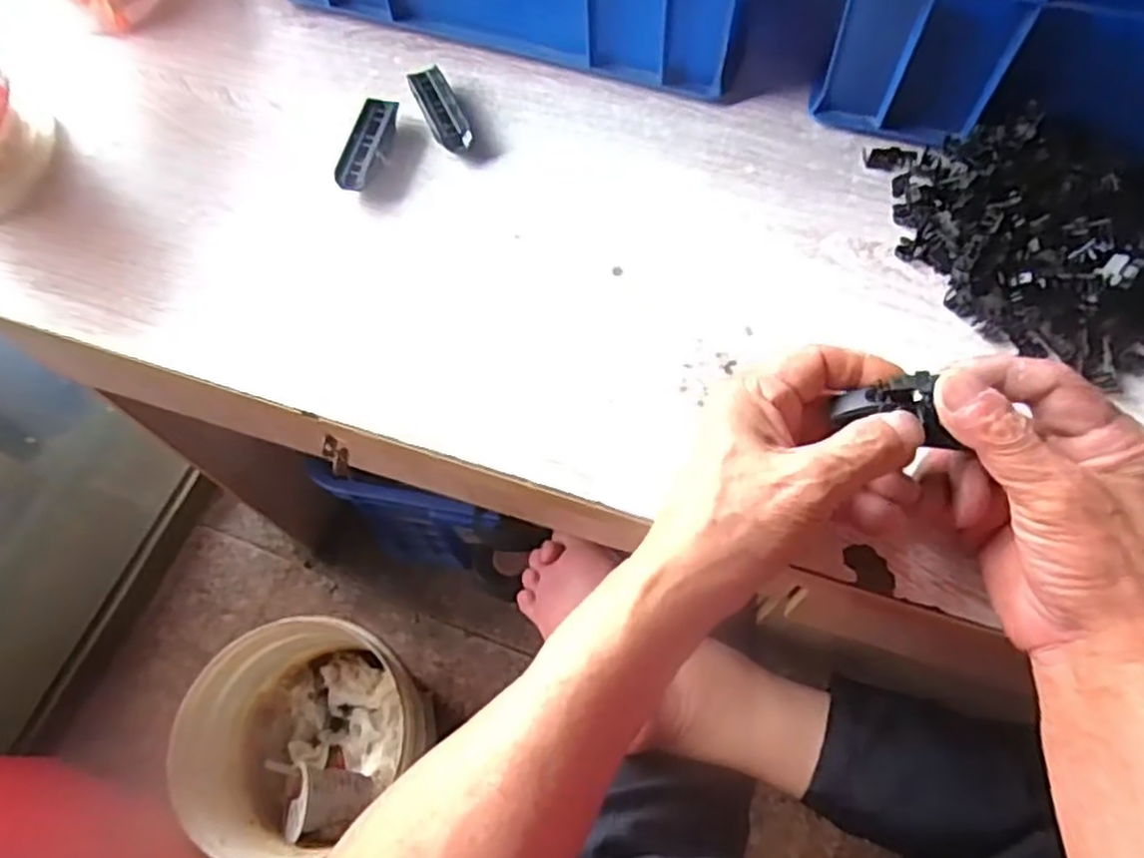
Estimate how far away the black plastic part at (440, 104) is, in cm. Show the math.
Edge pixels: (421, 70), (463, 153)
Real span ≈ 5.9 cm
Span in pixels = √((463 − 421)² + (153 − 70)²) = 93 px
Focal length ≈ 750 px
Distance = focal length × real span / span in pixels = 750 × 5.9 / 93 = 47.6 cm
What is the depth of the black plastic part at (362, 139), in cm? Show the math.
Edge pixels: (389, 101), (348, 190)
Real span ≈ 6.2 cm
Span in pixels = √((389 − 348)² + (190 − 101)²) = 98 px
Distance = focal length × real span / span in pixels = 750 × 6.2 / 98 = 47.4 cm
